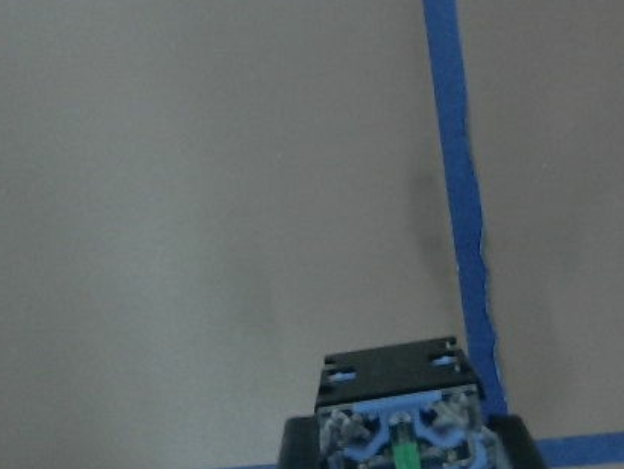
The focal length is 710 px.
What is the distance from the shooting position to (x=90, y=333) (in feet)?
0.81

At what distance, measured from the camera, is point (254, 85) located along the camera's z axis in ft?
0.74

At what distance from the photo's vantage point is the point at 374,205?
8.83 inches

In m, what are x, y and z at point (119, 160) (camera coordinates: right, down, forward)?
(-0.064, -0.025, 0.239)

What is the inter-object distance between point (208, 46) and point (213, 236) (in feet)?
0.20

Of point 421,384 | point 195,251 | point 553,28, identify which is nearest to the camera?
point 421,384

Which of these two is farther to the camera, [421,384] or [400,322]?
[400,322]

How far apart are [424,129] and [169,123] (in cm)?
8.4

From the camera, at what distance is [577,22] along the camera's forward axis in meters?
0.21

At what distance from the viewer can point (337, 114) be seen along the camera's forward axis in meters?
0.22

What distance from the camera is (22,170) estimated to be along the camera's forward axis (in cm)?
24.6

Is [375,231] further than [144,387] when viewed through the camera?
No

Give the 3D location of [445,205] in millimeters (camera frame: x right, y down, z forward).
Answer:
(42, -9, 220)

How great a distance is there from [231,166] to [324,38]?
0.05m

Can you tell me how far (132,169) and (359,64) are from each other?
83 mm

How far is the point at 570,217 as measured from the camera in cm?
21.3

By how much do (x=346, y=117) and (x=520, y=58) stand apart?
0.06 m

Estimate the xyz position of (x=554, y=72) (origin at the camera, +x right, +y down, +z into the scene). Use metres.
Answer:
(0.074, -0.049, 0.209)

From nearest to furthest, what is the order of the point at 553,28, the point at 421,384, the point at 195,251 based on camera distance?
the point at 421,384 < the point at 553,28 < the point at 195,251

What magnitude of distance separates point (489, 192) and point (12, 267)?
0.538 feet

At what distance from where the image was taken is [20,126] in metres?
0.24

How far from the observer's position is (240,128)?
23.0 cm

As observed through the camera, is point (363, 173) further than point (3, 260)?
No
